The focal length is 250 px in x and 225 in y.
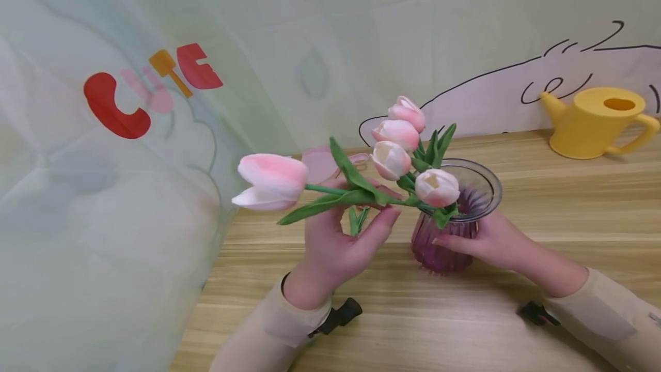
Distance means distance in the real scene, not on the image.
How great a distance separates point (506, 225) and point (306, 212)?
283 mm

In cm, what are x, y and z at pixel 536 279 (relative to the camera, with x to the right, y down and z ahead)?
(24.5, 12.9, 31.6)

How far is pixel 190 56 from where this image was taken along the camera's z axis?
1.670 ft

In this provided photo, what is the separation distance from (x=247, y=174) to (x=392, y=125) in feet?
0.478

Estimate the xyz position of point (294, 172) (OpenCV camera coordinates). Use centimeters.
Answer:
(-2.9, -1.0, 16.0)

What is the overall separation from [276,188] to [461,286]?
0.402 m

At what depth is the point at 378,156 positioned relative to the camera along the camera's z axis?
0.234m

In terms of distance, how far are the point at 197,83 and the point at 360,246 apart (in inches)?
21.52

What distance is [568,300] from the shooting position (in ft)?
0.977

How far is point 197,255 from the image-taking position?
499mm

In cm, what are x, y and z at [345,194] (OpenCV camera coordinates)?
(0.4, 0.7, 19.4)

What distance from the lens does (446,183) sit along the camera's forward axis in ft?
0.611

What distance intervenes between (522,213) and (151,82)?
71.5 cm

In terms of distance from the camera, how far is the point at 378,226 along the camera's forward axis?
0.762ft

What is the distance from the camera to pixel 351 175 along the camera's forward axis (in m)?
0.199

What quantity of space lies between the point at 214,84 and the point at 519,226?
2.278 feet

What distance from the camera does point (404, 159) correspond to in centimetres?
22.7

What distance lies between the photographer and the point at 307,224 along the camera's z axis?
239 mm
